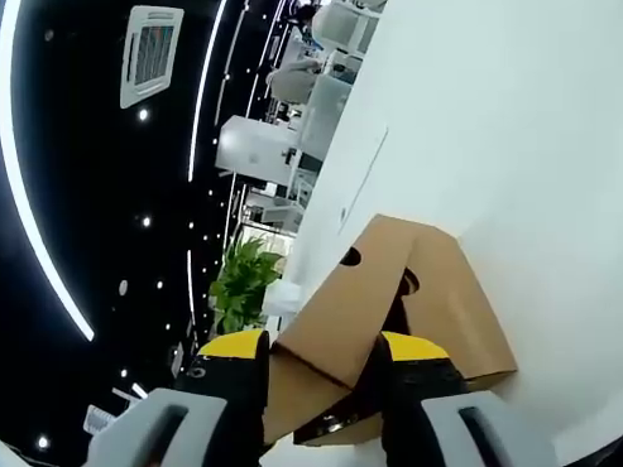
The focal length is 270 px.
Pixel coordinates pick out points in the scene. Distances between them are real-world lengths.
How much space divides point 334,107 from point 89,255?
113.98 inches

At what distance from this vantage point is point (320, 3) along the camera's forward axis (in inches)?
85.91

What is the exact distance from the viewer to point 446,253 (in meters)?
0.207

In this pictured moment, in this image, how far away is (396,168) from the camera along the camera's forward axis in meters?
0.434

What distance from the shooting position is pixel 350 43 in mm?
1947

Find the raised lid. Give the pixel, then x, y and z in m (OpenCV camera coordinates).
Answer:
(336, 317), at (0.012, 0.041, 0.127)

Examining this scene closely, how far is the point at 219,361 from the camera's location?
0.083 meters

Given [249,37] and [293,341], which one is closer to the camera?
[293,341]

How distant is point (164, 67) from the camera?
211.8 centimetres

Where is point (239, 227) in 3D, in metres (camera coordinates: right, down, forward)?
(-1.787, -0.129, 6.472)

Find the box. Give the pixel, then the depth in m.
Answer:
(463, 317), 0.149 m

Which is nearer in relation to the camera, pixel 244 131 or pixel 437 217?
pixel 437 217

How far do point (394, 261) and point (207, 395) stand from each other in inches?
5.60

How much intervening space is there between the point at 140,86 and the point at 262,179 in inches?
165.57

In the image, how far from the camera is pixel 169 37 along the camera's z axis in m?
1.901

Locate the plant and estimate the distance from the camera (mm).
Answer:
(245,275), 921 mm

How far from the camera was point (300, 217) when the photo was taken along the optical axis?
306.9 centimetres

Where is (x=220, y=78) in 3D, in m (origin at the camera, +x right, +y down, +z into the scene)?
(-1.794, -2.991, 4.346)

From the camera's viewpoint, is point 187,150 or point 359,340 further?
point 187,150

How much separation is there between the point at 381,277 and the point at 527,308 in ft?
0.388
